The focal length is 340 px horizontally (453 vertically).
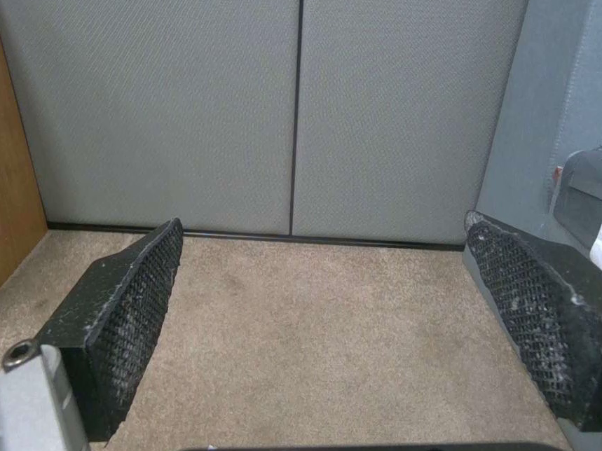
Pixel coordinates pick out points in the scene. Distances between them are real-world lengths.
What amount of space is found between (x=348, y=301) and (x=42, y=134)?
677 millimetres

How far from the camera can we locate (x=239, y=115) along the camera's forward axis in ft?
2.252

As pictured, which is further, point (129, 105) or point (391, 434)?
point (129, 105)

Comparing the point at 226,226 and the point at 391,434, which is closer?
the point at 391,434

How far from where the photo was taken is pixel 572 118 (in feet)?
1.697

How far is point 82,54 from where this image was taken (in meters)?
0.634

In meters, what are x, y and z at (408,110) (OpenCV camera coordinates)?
(0.216, -0.174, 0.690)

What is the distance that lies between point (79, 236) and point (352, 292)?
611 millimetres

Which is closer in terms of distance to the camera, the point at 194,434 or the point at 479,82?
the point at 194,434

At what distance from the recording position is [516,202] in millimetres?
624

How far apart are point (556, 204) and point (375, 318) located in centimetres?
31.1

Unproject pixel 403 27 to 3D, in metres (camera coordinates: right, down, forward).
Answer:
(0.189, -0.276, 0.630)

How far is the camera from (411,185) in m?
0.752

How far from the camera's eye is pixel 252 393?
0.509 metres

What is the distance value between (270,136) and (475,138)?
426mm

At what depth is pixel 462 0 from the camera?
24.25 inches

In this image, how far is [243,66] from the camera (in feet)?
2.132

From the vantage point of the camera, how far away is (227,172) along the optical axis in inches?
28.66

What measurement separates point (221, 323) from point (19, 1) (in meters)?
0.560

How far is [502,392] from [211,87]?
648 millimetres

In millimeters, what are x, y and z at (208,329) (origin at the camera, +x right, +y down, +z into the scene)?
(-160, 135, 590)
